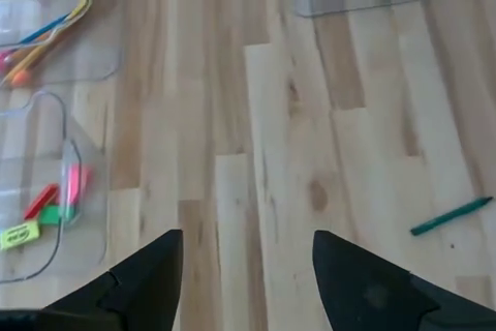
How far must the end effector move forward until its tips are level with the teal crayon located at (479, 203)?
213 millimeters
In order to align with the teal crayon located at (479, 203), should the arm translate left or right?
Right
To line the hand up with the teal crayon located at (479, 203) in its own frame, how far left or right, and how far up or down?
247 millimeters right, then 71 millimeters down
